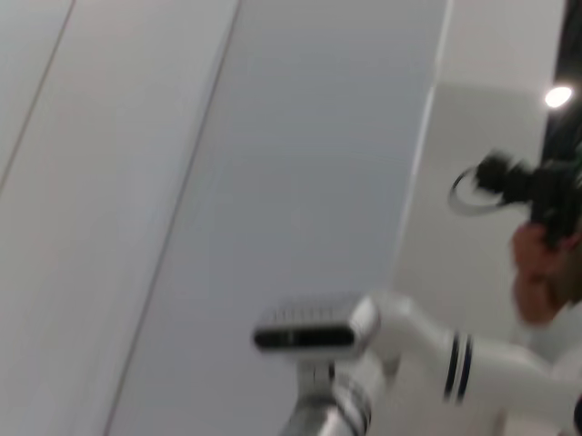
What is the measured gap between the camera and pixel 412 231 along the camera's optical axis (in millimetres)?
1699

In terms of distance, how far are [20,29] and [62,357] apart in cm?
40.3

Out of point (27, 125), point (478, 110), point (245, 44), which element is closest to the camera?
point (27, 125)

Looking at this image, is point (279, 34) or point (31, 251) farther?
point (279, 34)

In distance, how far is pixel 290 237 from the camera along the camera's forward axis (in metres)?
0.869

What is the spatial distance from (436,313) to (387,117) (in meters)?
0.901

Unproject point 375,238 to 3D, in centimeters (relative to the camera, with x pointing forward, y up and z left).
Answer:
(84.6, -2.7, -13.8)

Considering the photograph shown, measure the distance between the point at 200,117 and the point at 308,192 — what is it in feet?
0.747

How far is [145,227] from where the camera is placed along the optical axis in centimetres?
84.4

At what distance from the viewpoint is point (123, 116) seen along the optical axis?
2.429ft

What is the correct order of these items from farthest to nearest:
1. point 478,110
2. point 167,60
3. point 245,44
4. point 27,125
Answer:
point 478,110 > point 245,44 > point 167,60 > point 27,125

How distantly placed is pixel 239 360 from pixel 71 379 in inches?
9.25

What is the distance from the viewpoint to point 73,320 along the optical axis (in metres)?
0.726

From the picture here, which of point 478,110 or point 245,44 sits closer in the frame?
point 245,44

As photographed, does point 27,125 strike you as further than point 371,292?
No

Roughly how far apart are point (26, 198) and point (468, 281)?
1329mm

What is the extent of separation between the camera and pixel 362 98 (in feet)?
2.967

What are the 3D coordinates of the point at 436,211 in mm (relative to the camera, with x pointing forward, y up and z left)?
(1703, 29, -463)

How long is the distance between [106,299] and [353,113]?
0.476m

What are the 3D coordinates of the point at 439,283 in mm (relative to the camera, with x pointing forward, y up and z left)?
(1646, -188, -458)

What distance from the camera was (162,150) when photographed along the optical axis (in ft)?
2.776

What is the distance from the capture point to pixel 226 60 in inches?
38.02

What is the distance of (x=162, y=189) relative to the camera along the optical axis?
2.849 ft
